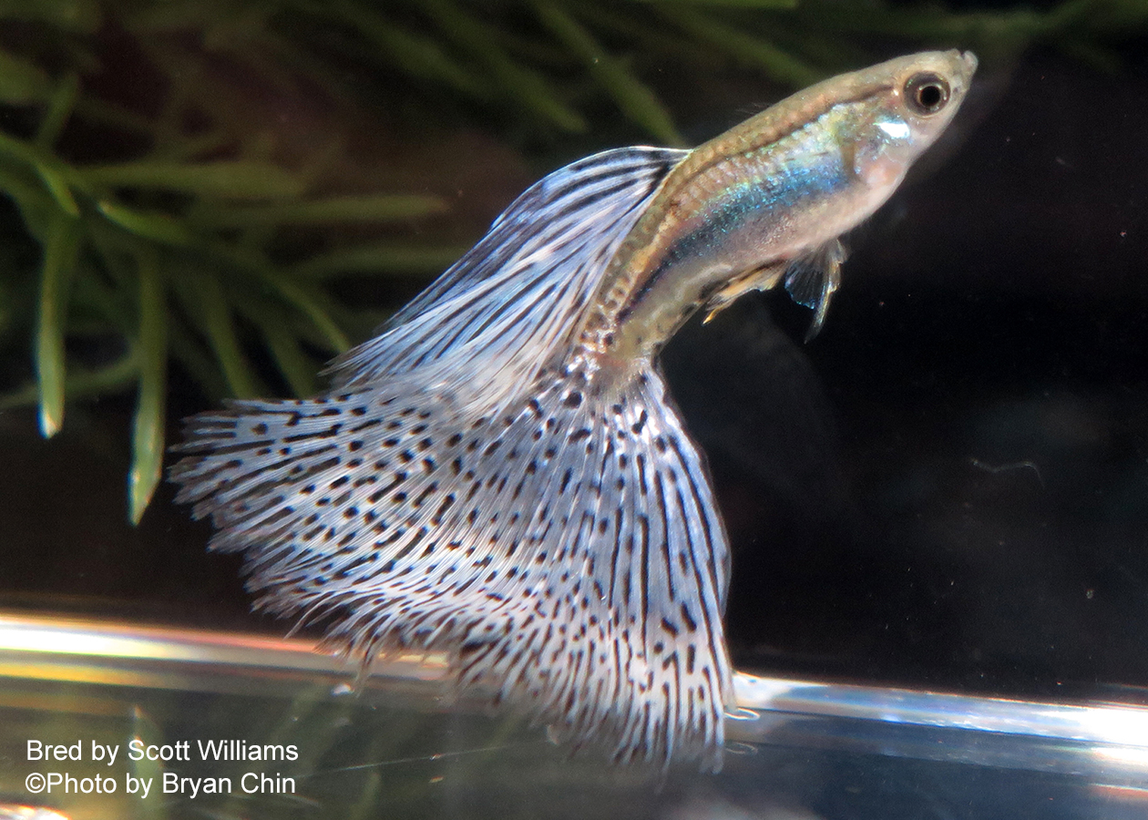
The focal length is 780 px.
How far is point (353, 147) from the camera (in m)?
0.052
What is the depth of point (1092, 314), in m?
0.053
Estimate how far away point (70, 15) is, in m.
0.049
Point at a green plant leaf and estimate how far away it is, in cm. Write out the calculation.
Position in the image: (323, 210)
Edge pixels: (193, 217), (445, 203)
Size in the image = sqrt((445 - 193)^2 + (217 - 203)^2) = 252 px
Physical size: about 1.7 cm
Distance = focal length * physical size / size in the image = 780 * 1.7 / 252 = 5.3 cm
